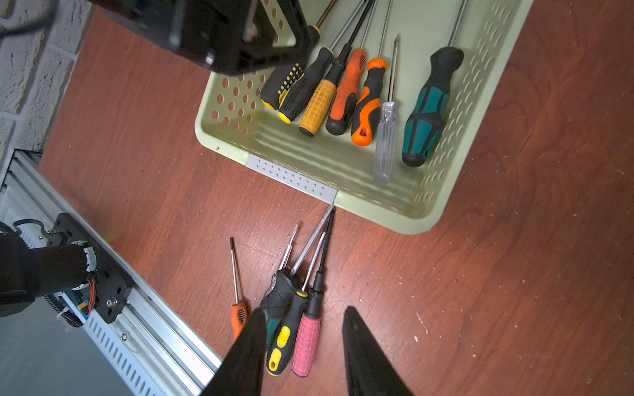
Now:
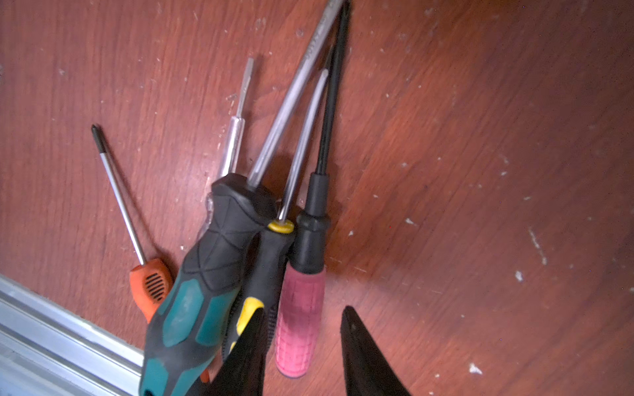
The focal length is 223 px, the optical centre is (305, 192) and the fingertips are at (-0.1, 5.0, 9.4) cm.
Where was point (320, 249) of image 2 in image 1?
[318, 307]
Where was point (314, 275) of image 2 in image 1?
[313, 317]
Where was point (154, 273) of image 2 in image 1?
[242, 308]
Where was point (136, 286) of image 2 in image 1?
[234, 313]
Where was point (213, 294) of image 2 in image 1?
[271, 318]
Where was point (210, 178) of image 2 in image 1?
[273, 266]
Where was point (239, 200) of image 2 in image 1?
[286, 280]
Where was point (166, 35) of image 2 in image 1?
[267, 209]
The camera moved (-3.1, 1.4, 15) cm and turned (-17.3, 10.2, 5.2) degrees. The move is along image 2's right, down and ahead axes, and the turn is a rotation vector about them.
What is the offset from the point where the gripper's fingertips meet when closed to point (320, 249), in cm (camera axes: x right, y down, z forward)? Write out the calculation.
In image 1: (318, 307)
Lens distortion: small
With the camera's turn undone = (318, 307) rotated by (17.3, -10.2, -5.2) degrees = (285, 232)
Shift in x = 285 - 320 = -35 px
Pixels from centre = 285 - 305 = -20 px
Depth = (focal length * move right - pixels from centre * move ahead) / shift = (223 * (-3.1) - (-20) * 15) / (-35) = (-691.3 - (-300)) / (-35) = -391.3 / (-35) = 11.2 cm
Right of the camera ~ 0.8 cm
Down from the camera ~ 2.6 cm
Offset = (right, down, depth) - fingertips = (0.8, 2.6, 11.2) - (-0.1, 5.0, 9.4) = (0.9, -2.4, 1.8) cm
Between the fingers? no
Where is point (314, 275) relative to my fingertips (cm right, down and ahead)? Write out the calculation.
In image 1: (313, 317)
Lens distortion: small, but non-square pixels can throw off triangulation
Estimated depth ~ 10.3 cm
Right of the camera ~ 0.4 cm
Down from the camera ~ 3.6 cm
Offset = (right, down, depth) - fingertips = (0.4, 3.6, 10.3) - (-0.1, 5.0, 9.4) = (0.5, -1.4, 0.9) cm
Between the fingers? maybe
